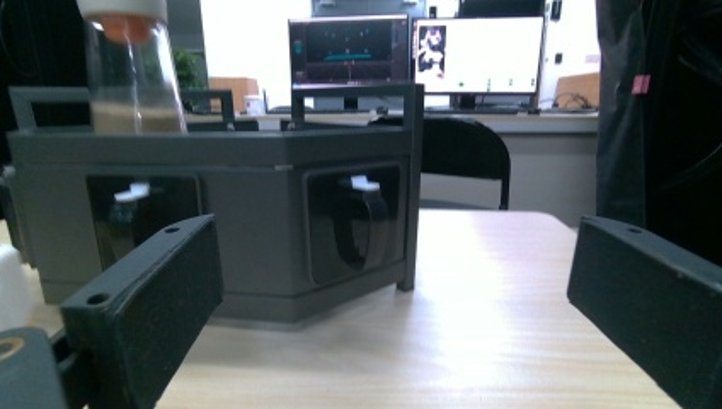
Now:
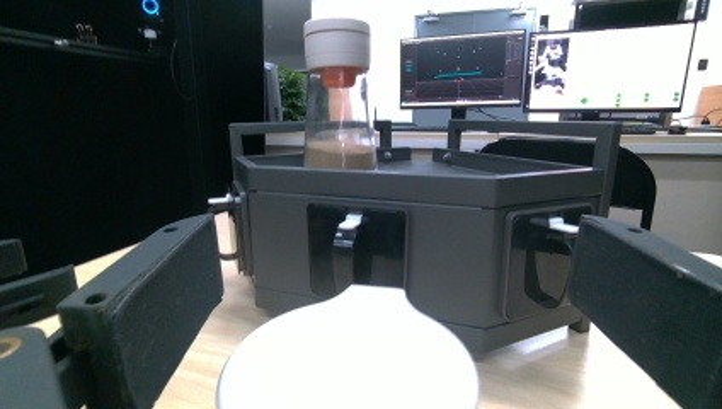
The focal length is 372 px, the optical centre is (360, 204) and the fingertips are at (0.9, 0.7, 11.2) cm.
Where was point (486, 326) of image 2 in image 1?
[293, 294]
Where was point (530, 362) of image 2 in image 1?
[348, 325]
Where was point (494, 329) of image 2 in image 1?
[304, 297]
